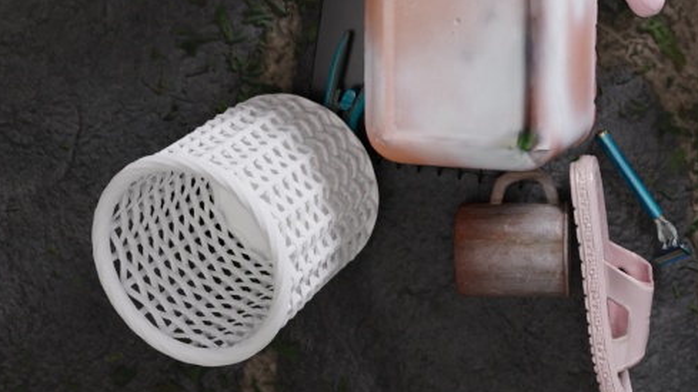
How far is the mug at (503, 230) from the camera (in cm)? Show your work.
Edges: (512, 172), (512, 297)
Real size across the line of sight ≈ 11.8 cm
Apparent size = 297 − 172 = 125 px
Focal length ≈ 1310 px
Distance from the camera = focal length × real size / apparent size = 1310 × 11.8 / 125 = 123.7 cm
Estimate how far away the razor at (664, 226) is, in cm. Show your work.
Edges: (597, 135), (684, 260)
Real size across the line of sight ≈ 14.5 cm
Apparent size = √((684 − 597)² + (260 − 135)²) = 152 px
Distance from the camera = focal length × real size / apparent size = 1310 × 14.5 / 152 = 125.0 cm
